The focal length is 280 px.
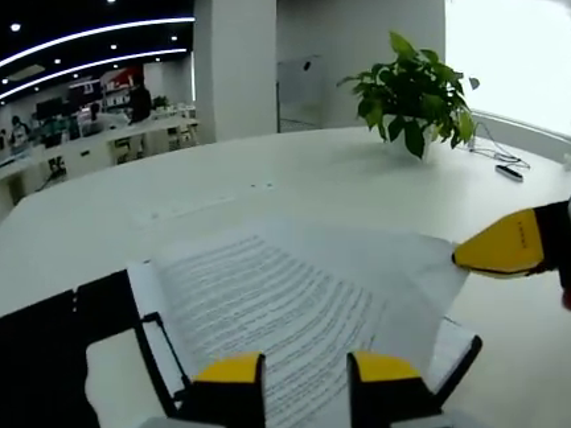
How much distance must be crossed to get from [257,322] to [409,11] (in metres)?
2.919

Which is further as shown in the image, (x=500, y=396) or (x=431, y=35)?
(x=431, y=35)

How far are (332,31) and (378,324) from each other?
3.388m

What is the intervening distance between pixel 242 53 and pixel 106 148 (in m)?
1.618

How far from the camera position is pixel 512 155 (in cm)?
99.7

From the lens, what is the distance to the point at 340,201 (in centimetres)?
47.1

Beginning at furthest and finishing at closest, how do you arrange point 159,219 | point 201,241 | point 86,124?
point 86,124, point 159,219, point 201,241

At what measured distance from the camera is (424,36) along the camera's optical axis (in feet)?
6.296

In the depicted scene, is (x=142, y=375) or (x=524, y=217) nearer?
(x=524, y=217)

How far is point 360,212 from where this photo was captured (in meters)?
0.430

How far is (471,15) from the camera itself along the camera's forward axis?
1.497m

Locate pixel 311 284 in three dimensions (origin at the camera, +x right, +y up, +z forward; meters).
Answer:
(0.024, -0.068, 0.262)

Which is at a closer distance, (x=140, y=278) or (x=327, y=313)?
(x=327, y=313)

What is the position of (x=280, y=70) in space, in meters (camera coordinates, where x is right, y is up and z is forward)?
(-0.092, 1.946, 3.427)

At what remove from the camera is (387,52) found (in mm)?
2263

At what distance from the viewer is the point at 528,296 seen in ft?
0.710

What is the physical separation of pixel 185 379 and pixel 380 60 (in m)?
2.924

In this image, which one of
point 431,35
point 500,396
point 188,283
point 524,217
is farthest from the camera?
point 431,35

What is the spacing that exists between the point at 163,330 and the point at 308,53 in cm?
358.3

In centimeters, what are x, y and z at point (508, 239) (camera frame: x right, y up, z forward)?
(10.3, -1.1, 9.8)

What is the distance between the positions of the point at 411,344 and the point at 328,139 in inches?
37.44

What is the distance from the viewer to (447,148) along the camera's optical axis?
968mm

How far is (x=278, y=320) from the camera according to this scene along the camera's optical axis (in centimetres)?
22.0
